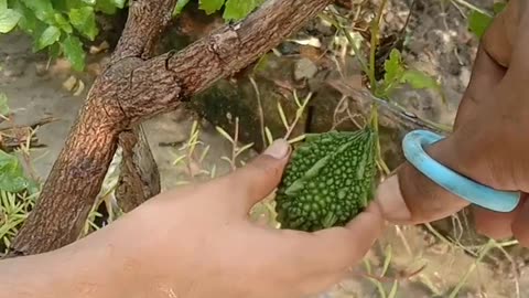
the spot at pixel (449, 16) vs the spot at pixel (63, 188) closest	spot at pixel (63, 188)
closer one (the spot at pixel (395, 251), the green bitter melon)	green bitter melon
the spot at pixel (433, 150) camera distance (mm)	627
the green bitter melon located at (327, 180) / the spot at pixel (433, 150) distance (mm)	49
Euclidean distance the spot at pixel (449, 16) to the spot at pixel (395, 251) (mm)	162
